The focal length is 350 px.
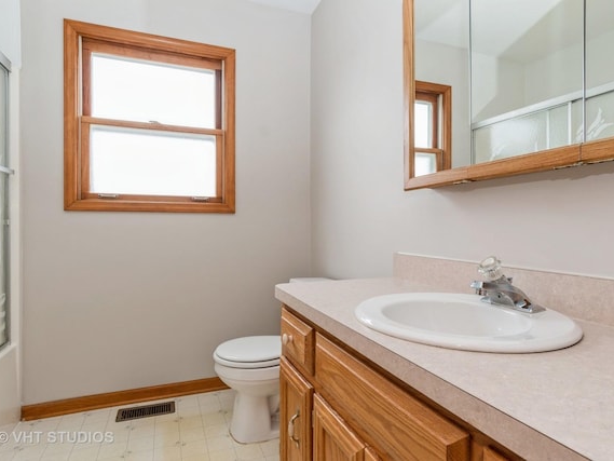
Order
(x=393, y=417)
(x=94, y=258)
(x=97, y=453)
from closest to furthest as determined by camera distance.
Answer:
1. (x=393, y=417)
2. (x=97, y=453)
3. (x=94, y=258)

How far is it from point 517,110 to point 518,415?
883 millimetres

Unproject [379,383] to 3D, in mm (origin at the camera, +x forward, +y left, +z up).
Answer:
(689, -140, -297)

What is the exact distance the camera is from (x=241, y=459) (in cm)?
160

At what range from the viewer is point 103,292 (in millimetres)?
2041

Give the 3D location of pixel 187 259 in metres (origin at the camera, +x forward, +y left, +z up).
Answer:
(2.20, 0.74, -0.18)

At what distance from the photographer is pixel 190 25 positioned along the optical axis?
7.20 ft

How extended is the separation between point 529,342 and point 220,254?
190 cm

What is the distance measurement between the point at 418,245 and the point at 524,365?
89 centimetres

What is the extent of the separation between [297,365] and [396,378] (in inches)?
20.4

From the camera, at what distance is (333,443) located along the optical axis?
86cm

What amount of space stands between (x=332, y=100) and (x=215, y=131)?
0.78 metres

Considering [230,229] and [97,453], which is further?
[230,229]

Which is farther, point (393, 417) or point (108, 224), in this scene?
point (108, 224)

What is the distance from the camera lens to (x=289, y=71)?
2441 mm

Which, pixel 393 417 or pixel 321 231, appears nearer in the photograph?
pixel 393 417

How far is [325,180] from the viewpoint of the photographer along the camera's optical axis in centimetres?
226

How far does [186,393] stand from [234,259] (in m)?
0.87

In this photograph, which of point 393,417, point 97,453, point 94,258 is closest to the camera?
point 393,417

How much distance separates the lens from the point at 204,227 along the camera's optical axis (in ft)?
7.33

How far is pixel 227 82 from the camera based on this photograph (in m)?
2.27

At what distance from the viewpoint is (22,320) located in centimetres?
189

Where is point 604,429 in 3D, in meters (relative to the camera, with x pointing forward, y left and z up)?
(0.38, -0.32, -0.21)
